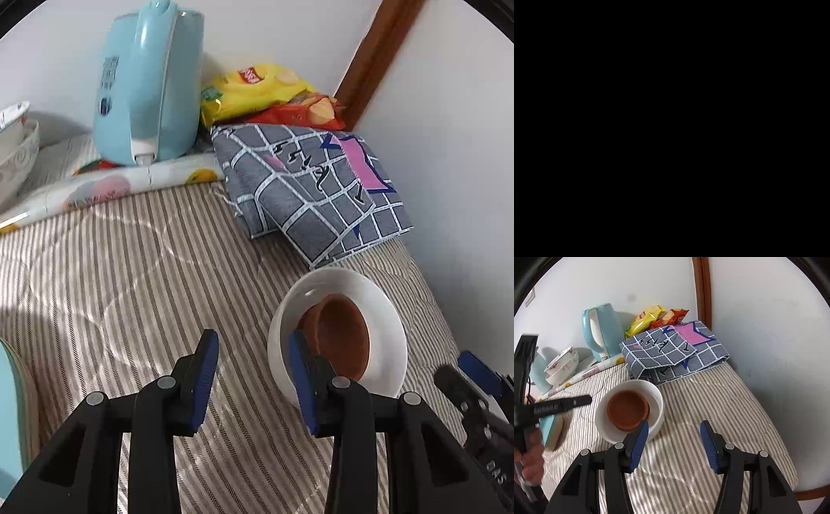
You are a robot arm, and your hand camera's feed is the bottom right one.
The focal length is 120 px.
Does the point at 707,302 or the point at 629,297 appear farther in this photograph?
the point at 707,302

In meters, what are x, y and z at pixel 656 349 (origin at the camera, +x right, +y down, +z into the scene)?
(-0.048, -0.113, 0.311)

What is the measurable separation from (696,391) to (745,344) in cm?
26.8

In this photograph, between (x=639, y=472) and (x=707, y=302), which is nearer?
(x=639, y=472)

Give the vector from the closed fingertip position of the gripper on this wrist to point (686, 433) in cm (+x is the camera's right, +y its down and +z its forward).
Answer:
(2.0, 3.7, 7.6)

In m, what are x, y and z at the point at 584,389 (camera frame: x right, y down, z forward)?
(-0.290, -0.009, 0.316)

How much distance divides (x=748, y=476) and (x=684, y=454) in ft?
0.396

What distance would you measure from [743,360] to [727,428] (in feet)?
1.013

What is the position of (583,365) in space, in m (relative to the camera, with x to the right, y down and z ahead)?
(-0.396, -0.114, 0.416)

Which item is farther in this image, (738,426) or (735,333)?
(735,333)

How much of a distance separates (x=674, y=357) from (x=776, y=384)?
30.6 centimetres

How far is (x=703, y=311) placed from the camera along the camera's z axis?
466mm

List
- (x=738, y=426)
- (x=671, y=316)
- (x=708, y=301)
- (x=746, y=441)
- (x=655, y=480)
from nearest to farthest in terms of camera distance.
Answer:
1. (x=655, y=480)
2. (x=746, y=441)
3. (x=738, y=426)
4. (x=671, y=316)
5. (x=708, y=301)

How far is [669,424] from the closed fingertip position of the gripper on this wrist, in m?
0.095

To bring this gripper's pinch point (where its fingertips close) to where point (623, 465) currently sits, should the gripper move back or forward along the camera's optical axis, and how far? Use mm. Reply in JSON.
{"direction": "back", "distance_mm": 68}

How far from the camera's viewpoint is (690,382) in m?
0.282

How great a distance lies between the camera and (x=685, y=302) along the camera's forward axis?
1.467 feet

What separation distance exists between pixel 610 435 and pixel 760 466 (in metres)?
0.193

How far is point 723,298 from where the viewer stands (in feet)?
1.085

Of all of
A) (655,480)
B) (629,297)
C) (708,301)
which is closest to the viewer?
(655,480)

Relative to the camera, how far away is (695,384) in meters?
0.276

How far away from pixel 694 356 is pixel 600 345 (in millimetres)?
300

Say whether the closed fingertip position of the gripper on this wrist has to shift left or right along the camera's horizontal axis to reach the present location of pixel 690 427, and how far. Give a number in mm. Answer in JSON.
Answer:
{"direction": "right", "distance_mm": 29}

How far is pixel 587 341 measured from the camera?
0.263 m

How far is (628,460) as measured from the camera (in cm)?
6.6

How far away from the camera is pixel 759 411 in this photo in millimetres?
209

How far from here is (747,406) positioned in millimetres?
222
